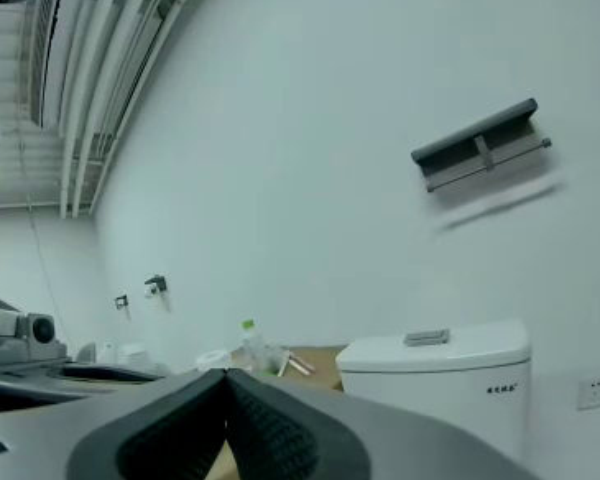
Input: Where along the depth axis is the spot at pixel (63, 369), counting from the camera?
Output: It's 9.4 cm away.
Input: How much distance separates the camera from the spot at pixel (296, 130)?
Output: Approximately 80.7 cm.
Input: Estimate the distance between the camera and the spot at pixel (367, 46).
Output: Maybe 63.2 cm.
